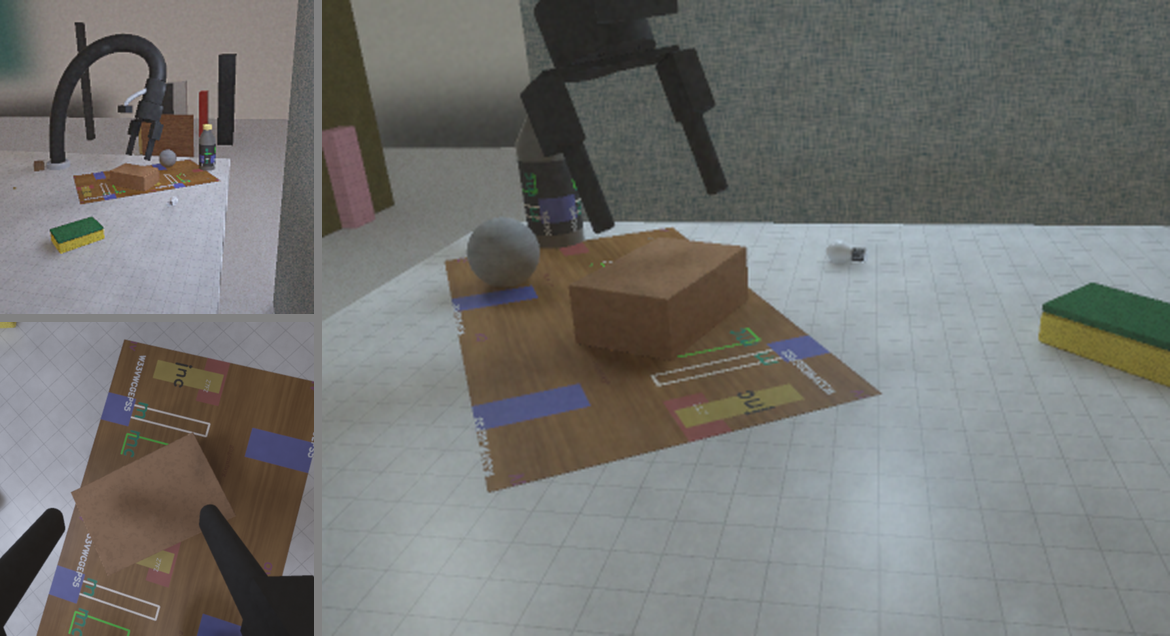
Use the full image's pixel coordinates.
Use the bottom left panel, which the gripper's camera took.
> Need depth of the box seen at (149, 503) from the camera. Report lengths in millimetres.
185
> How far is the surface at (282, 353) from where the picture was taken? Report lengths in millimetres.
242
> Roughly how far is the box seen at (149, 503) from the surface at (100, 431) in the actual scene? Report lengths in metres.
0.120
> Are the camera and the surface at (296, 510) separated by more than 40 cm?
nope
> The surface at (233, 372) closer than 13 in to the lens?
yep
